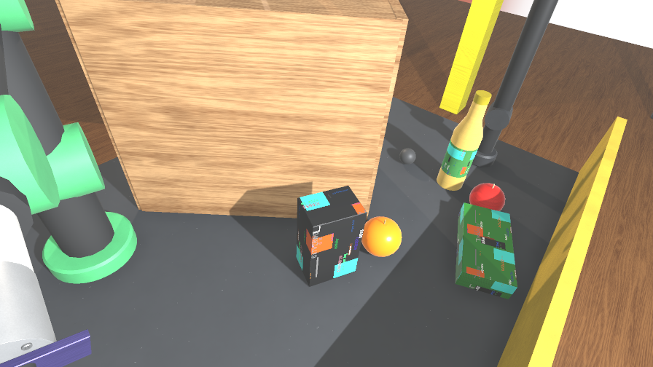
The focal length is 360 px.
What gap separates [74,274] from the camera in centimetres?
57.5

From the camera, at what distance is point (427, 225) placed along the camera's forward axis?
0.747m

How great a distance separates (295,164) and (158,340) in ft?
1.144

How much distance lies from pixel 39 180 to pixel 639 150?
2865 mm

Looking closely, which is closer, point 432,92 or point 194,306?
point 194,306

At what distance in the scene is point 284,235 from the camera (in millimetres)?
701

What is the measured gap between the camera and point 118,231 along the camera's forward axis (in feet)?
2.096

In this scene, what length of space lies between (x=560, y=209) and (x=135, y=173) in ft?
2.931

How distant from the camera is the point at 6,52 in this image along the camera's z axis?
0.406 meters

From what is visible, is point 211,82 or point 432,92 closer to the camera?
point 211,82

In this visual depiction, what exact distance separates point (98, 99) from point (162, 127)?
98 millimetres

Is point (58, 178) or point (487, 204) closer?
point (58, 178)

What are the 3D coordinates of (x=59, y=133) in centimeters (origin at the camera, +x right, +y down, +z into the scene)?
(-36.1, -6.7, 48.6)

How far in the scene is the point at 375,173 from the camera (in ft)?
2.177

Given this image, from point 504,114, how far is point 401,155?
24.3cm

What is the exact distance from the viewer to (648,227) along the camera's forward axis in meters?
1.690

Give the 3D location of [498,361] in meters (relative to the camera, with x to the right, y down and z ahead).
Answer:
(0.260, 0.270, 0.545)

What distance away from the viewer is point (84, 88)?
2306 millimetres

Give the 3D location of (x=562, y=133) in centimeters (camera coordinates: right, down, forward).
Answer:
(149.7, -31.6, 227.8)

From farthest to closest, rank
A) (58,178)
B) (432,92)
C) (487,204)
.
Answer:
(432,92), (487,204), (58,178)

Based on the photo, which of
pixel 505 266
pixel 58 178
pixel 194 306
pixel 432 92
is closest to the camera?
pixel 58 178

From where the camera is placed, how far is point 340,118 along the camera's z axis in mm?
581

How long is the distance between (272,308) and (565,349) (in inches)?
45.45
